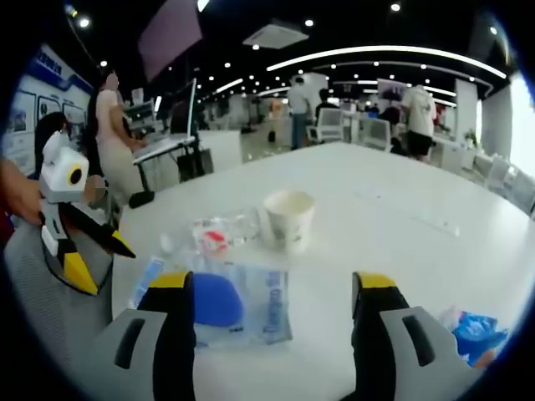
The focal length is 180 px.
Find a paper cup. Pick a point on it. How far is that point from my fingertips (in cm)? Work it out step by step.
Where the fingertips would meet: pixel (286, 269), depth ≈ 12.8 cm
Paper cup: pixel (294, 223), depth ≈ 23.2 cm
Ahead = object depth - fingertip depth = 23.2 - 12.8 = 10.4 cm
Right of the fingertips ≈ 2.0 cm
Down from the fingertips ≈ -2.0 cm
Total distance = sqrt(ahead^2 + right^2 + down^2) = sqrt(10.4^2 + 2.0^2 + (-2.0)^2) = 10.8 cm
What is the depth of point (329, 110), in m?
2.51
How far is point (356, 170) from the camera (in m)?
0.58
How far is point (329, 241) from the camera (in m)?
0.28
